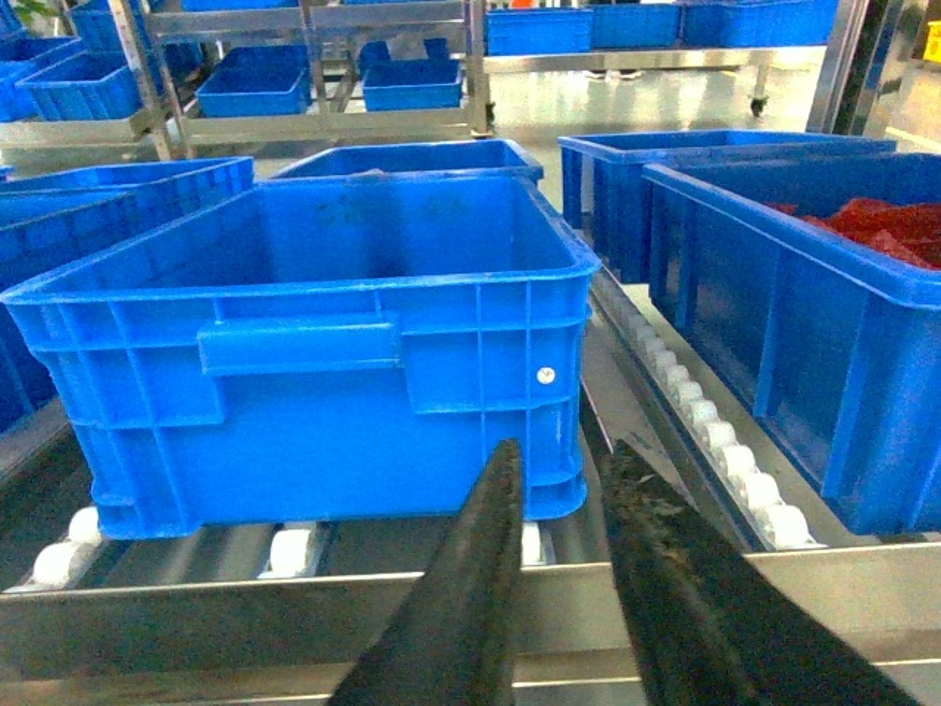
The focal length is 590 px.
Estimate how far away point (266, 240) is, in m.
0.704
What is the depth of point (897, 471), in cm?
34.1
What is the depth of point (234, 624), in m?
0.317
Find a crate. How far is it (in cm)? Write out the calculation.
Position in the image: (296, 383)
Edges: (32, 354), (584, 327)
Size in pixels = sqrt((584 - 32)^2 + (354 - 327)^2) = 553 px
True size ≈ 30.1 cm
Depth = focal length * true size / size in pixels = 590 * 30.1 / 553 = 32.1 cm
